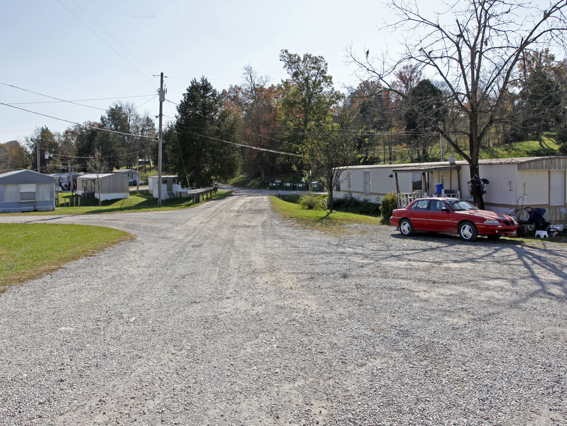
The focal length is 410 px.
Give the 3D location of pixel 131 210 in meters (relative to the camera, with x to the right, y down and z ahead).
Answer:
(-10.29, -0.17, 27.58)

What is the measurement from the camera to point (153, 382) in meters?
4.10

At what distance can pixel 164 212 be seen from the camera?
24.2m

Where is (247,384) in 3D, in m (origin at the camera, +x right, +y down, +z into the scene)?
(-0.35, 1.68, 4.05)

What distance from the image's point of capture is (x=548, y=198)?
18219mm

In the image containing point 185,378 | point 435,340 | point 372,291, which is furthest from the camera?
point 372,291

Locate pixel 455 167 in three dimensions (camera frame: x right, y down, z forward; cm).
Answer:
(867, -227, 2091)

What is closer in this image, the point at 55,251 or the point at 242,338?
the point at 242,338

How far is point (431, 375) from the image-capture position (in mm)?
4235

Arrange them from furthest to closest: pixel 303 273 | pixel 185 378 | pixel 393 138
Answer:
pixel 393 138, pixel 303 273, pixel 185 378

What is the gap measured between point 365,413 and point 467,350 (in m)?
1.87

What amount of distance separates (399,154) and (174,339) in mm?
42879

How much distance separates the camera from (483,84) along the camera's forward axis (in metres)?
18.3

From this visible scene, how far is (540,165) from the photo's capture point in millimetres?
17605

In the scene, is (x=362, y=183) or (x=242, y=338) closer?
(x=242, y=338)

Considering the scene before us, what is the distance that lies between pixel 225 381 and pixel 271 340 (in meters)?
1.11

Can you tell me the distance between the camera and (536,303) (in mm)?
6500

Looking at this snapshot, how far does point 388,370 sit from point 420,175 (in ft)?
66.5

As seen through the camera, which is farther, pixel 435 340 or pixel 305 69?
pixel 305 69

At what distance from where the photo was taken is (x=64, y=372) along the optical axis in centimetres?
430

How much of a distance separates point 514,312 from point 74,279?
26.2 feet

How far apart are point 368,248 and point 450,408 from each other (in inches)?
325

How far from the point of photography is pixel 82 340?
5.15m
